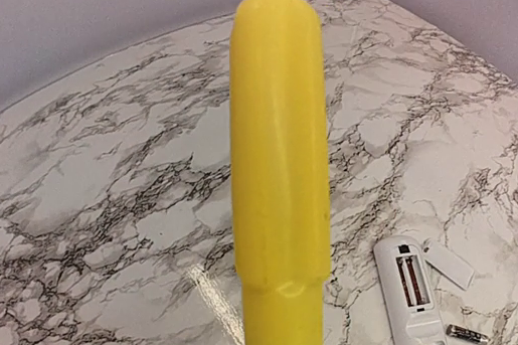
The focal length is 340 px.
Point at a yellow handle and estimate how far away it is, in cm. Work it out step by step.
Location: (279, 122)
Endpoints: (233, 202), (328, 199)
Span in the image = sqrt((328 - 233)**2 + (202 - 199)**2) = 95 px
Real span ~ 1.6 cm
Distance from the camera = focal length * real span / span in the image = 340 * 1.6 / 95 = 5.7 cm
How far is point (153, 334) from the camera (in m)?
0.248
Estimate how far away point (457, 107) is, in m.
0.442
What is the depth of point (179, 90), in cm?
40.5
